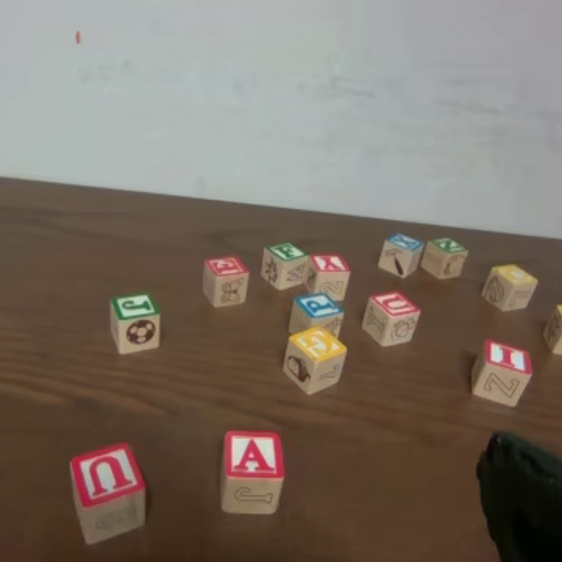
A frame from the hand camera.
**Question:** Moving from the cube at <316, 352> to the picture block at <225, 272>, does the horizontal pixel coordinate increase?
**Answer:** No

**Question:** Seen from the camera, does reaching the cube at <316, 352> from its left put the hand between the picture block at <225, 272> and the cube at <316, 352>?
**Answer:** Yes

